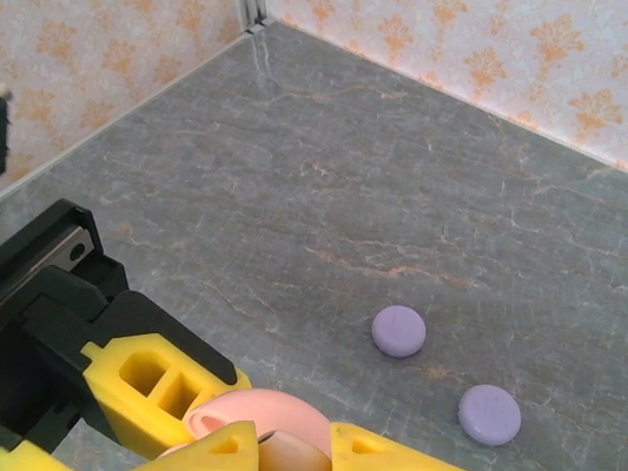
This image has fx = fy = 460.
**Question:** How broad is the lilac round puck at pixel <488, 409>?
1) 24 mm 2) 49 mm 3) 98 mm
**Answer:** 2

